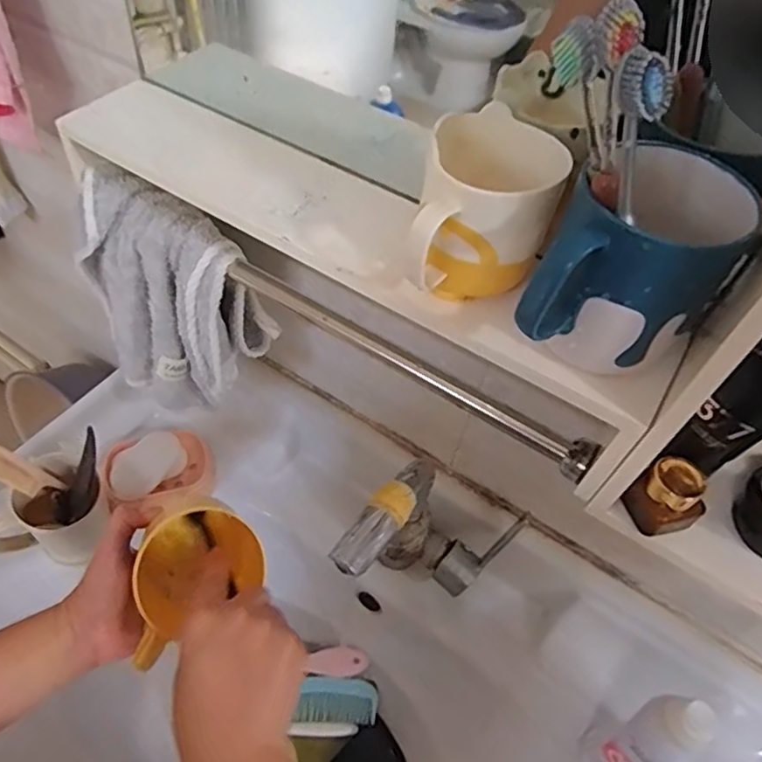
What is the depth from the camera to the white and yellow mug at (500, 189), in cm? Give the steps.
Opposite edges: (509, 108), (435, 295)
Actual size parallel to the image plane ~ 12.2 cm
Apparent size = sqrt((509 - 435)**2 + (295 - 108)**2) = 201 px
Focal length ~ 610 px
Distance from the camera = focal length * actual size / apparent size = 610 * 12.2 / 201 = 37.0 cm
